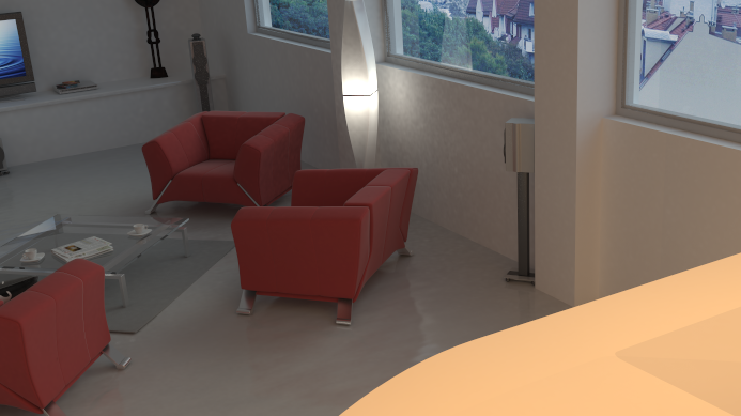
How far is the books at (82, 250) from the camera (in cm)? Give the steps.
Edges: (57, 256), (109, 241)
Actual size ≈ 38.5 cm
Apparent size = sqrt((109 - 57)^2 + (256 - 241)^2) = 54 px
Focal length ≈ 950 px
Distance from the camera = focal length * actual size / apparent size = 950 * 38.5 / 54 = 677.3 cm
